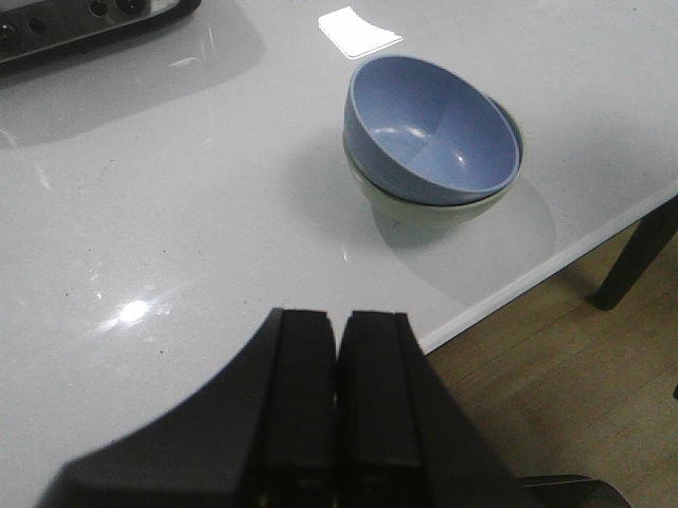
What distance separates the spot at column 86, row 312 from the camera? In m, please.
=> 0.363 metres
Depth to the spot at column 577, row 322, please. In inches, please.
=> 46.3 inches
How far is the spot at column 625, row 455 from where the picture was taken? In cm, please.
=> 102.0 centimetres
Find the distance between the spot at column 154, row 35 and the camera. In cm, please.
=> 53.9 centimetres
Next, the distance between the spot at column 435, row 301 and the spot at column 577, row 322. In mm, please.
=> 943 millimetres
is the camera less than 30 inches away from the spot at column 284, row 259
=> yes
